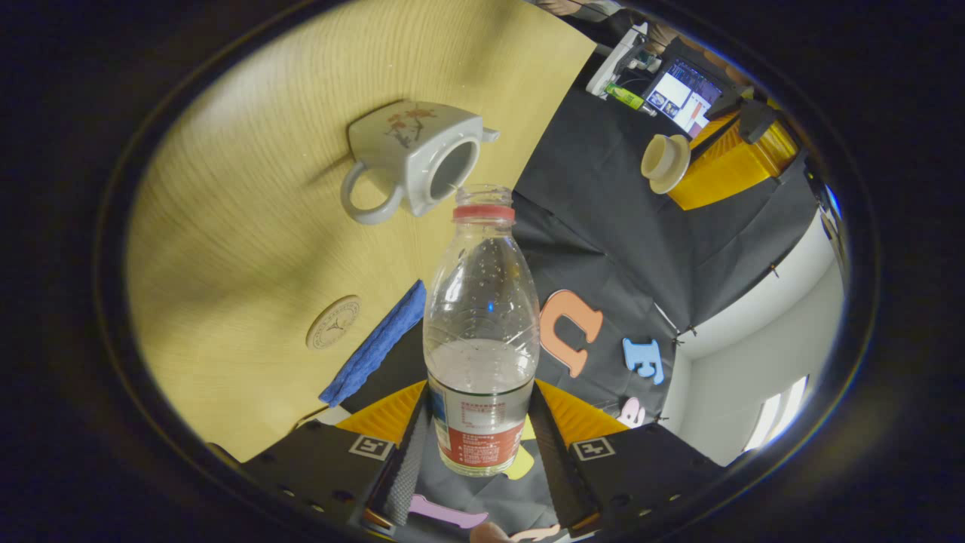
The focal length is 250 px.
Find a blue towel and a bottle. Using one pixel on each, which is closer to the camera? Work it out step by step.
Blue towel: pixel (353, 370), depth ≈ 39.6 cm
Bottle: pixel (480, 323), depth ≈ 10.6 cm
Comparison: 10.6 < 39.6
Closer: bottle
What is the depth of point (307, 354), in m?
0.26
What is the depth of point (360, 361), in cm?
40.5
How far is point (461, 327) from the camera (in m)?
0.11
